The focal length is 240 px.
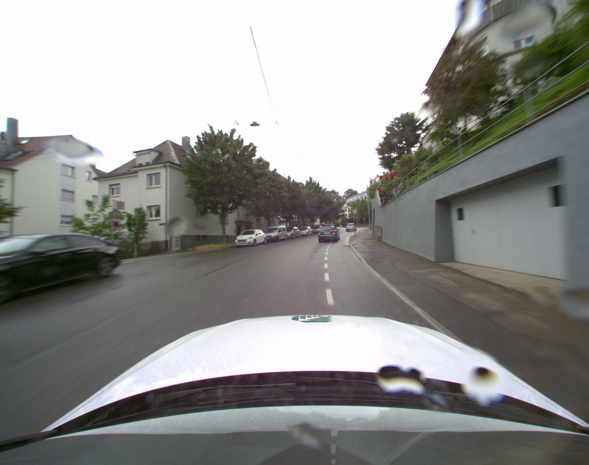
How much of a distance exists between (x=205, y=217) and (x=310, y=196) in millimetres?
25106

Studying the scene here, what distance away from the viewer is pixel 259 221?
123ft

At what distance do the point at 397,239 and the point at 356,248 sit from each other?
2321 millimetres

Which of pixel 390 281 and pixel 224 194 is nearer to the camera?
pixel 390 281

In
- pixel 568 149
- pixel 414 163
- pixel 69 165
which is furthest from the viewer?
pixel 69 165

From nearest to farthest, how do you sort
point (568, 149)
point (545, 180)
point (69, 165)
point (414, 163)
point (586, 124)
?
point (586, 124)
point (568, 149)
point (545, 180)
point (414, 163)
point (69, 165)

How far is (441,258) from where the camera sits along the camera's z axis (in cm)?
847

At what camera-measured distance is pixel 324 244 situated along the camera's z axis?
61.7ft

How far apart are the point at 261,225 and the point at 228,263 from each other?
27903 mm

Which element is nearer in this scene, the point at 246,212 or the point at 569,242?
the point at 569,242

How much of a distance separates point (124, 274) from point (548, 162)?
11.4 metres

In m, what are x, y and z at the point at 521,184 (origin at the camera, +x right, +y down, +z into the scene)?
(5.21, -1.09, 5.27)

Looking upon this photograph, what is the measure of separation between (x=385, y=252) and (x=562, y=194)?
7.96 metres

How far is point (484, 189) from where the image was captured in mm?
6562

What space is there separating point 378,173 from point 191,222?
56.8 feet

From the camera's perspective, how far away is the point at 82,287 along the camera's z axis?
677cm

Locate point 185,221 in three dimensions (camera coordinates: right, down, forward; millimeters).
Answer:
(-9919, -1039, 22921)

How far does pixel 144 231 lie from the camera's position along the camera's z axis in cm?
2057

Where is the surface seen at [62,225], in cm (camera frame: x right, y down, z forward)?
(-2539, -86, 2846)

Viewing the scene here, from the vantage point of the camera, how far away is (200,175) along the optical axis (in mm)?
19849

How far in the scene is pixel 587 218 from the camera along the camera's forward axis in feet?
11.4

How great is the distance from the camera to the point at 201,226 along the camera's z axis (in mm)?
24987

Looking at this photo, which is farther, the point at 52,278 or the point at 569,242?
the point at 52,278
